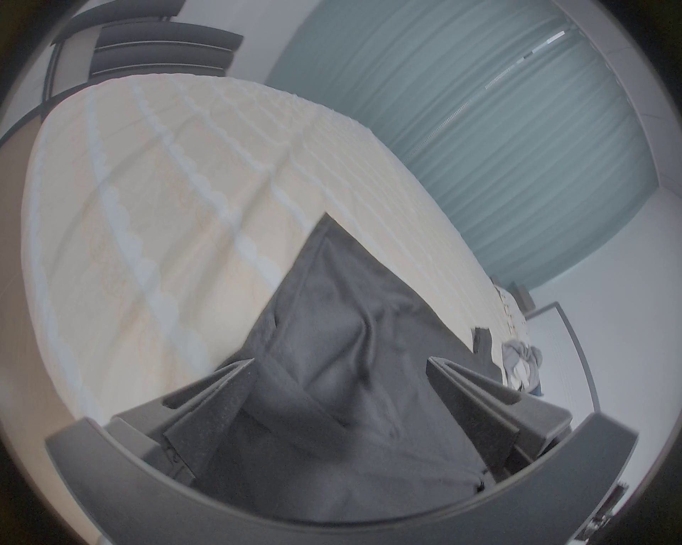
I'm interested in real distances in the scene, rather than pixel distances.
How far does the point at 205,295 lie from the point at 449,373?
0.468 ft

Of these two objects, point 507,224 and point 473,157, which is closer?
point 473,157

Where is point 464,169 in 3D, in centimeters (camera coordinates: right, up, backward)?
(92.0, 76.6, -109.1)

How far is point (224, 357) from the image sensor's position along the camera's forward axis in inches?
3.65

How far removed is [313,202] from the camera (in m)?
0.220

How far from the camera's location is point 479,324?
45.6cm

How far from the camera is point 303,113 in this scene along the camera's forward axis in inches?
15.71

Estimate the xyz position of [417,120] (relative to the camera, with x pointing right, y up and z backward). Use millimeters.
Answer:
(570, 1118, -1047)

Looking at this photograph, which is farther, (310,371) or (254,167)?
(254,167)

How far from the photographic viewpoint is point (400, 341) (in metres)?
0.187

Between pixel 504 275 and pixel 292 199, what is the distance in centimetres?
197.8

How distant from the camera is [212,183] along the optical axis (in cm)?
13.9

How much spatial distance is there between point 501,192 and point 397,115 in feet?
3.207

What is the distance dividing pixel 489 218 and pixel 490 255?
347 mm

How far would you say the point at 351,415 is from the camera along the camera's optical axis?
11.3 cm

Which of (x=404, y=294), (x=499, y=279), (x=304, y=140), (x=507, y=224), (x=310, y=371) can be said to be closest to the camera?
(x=310, y=371)

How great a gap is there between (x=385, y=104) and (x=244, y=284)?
1648 millimetres

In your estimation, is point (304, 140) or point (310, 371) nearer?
point (310, 371)

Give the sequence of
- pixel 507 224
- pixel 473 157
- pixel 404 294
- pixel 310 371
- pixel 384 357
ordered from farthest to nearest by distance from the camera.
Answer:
pixel 507 224
pixel 473 157
pixel 404 294
pixel 384 357
pixel 310 371

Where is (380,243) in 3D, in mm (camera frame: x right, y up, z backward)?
(62, 46, -278)

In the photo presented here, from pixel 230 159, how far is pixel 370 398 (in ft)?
0.894

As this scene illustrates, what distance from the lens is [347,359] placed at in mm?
136

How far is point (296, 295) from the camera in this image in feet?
0.450
